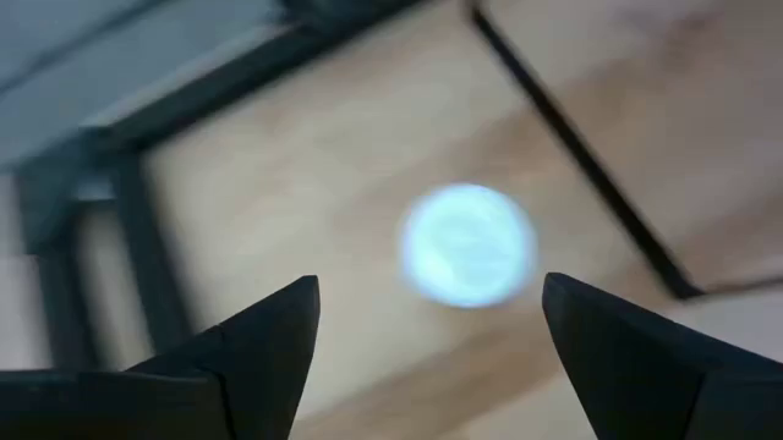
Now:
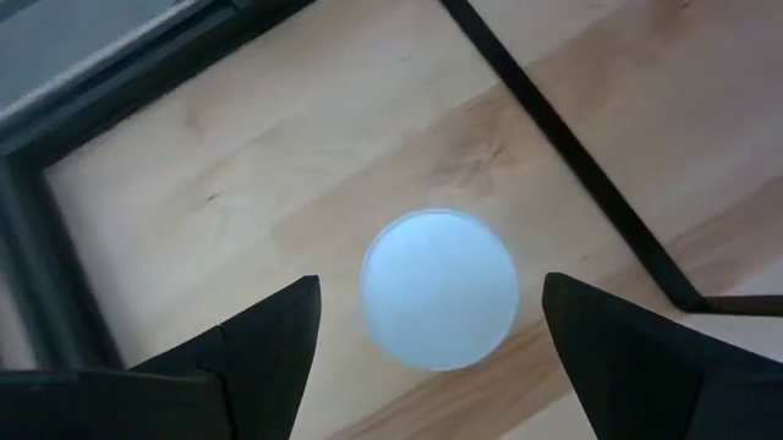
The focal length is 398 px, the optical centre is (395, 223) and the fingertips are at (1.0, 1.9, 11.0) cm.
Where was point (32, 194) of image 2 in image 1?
[136, 171]
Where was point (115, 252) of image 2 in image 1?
[198, 222]
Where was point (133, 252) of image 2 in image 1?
[213, 223]
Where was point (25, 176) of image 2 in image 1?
[131, 157]
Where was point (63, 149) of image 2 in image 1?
[162, 136]
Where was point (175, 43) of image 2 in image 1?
[261, 54]
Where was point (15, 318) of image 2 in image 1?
[119, 273]
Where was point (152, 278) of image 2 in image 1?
[225, 245]
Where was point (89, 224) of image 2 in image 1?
[180, 199]
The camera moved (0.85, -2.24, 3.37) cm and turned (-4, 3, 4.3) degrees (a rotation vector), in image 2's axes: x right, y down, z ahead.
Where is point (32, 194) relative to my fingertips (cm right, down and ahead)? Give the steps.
In image 1: (136, 171)
Lens distortion: small
With the camera's turn undone = (136, 171) rotated by (4, -3, -4.3) degrees = (98, 161)
Shift in x = 98 - 32 = 66 px
Pixels from centre = 98 - 395 = -297 px
Depth = (focal length · move right - pixels from centre · move ahead) / shift = (398 · 0.85 - (-297) · 3.37) / 66 = (338.3 - (-1000.89)) / 66 = 1339.19 / 66 = 20.3 cm
Right of the camera ≈ -18.8 cm
Down from the camera ≈ -1.5 cm
From the fingertips = (right, down, depth) - fingertips = (-18.8, -1.5, 20.3) - (1.0, 1.9, 11.0) = (-19.8, -3.4, 9.3) cm
Between the fingers? no
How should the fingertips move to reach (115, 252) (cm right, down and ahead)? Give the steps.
In image 1: (198, 222)
Lens distortion: small
With the camera's turn undone = (198, 222) rotated by (4, -3, -4.3) degrees = (171, 210)
Shift in x = 171 - 115 = 56 px
Pixels from centre = 171 - 395 = -224 px
Depth = (focal length · move right - pixels from centre · move ahead) / shift = (398 · 0.85 - (-224) · 3.37) / 56 = (338.3 - (-754.88)) / 56 = 1093.18 / 56 = 19.5 cm
Right of the camera ≈ -13.9 cm
Down from the camera ≈ 1.4 cm
From the fingertips = (right, down, depth) - fingertips = (-13.9, 1.4, 19.5) - (1.0, 1.9, 11.0) = (-14.9, -0.5, 8.5) cm
Between the fingers? no
